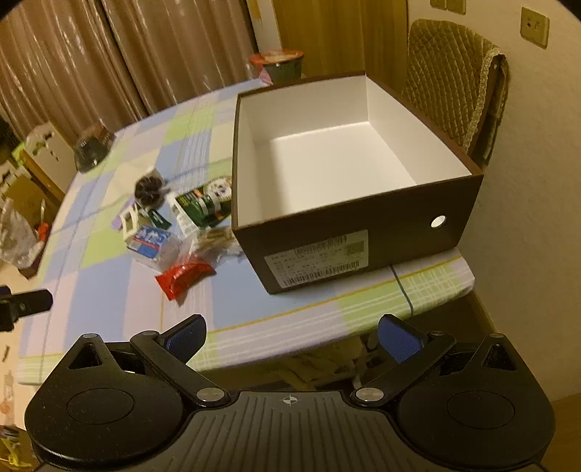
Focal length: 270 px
Prompt: What distance separates point (98, 62) from the camera? Tell me briefly.
Response: The camera is separated from point (98, 62) by 106.3 cm.

Prompt: Do you think point (436, 188) or point (118, 55) is closer to the camera? Answer in a sentence.
Response: Measured from the camera, the closer of point (436, 188) and point (118, 55) is point (436, 188).

Prompt: How far apart are point (436, 188) and point (274, 224) in real space, point to point? Answer in a sentence.
Response: The vector from point (436, 188) to point (274, 224) has a length of 15.0 cm.

Prompt: How far does the camera sit from point (274, 224)? Tell me briefly.
Response: From the lens, point (274, 224) is about 22.4 cm away.

Prompt: Is point (363, 180) nearer the camera than point (353, 40), or is it the reverse? Answer in a sentence.
Response: Out of point (363, 180) and point (353, 40), closest to the camera is point (363, 180).

Prompt: Need depth of point (205, 116) from the camera. Tell me briefly.
Response: The camera's distance to point (205, 116) comes out to 66.4 cm.

Prompt: If I drew a straight line from point (353, 40) to point (118, 55), how long would it be? Answer in a sentence.
Response: The vector from point (353, 40) to point (118, 55) has a length of 137.7 cm.

